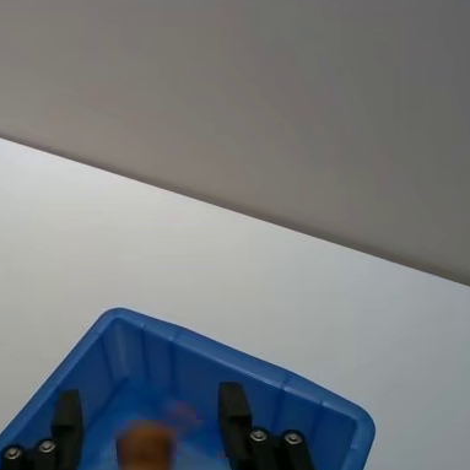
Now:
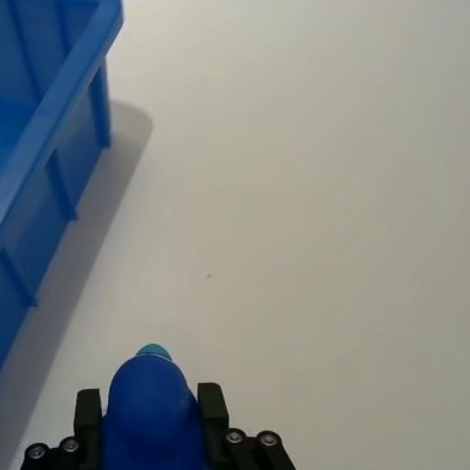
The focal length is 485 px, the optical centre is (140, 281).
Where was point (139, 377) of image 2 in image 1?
moved
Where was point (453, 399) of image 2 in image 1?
out of view
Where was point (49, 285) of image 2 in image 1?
out of view
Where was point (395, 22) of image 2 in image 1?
out of view
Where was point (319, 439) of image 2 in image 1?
out of view
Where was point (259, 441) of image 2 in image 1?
on the gripper
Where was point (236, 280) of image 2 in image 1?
out of view
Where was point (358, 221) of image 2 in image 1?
out of view
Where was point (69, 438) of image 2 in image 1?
on the gripper
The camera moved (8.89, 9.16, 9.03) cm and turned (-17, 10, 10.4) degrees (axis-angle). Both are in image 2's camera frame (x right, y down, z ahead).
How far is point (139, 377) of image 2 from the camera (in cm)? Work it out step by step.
In image 1: it moved, so can't triangulate
Depth by eye ~ 15.6 cm
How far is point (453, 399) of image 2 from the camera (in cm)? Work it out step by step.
In image 1: out of view, so can't triangulate
Depth by eye ~ 19.3 cm
